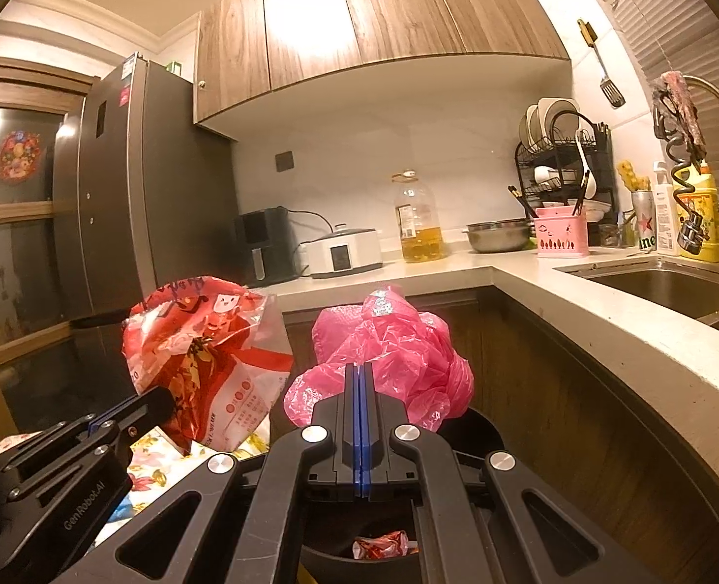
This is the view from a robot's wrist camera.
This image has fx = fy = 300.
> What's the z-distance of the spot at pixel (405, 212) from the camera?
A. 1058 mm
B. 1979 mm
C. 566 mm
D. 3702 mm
A
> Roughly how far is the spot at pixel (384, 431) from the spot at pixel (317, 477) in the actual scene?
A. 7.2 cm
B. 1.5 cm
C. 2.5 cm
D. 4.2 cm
C
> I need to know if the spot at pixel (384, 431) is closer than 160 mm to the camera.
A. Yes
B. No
A
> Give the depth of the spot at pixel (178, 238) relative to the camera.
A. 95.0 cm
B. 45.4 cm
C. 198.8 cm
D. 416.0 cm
A
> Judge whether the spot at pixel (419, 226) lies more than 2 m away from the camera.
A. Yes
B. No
B
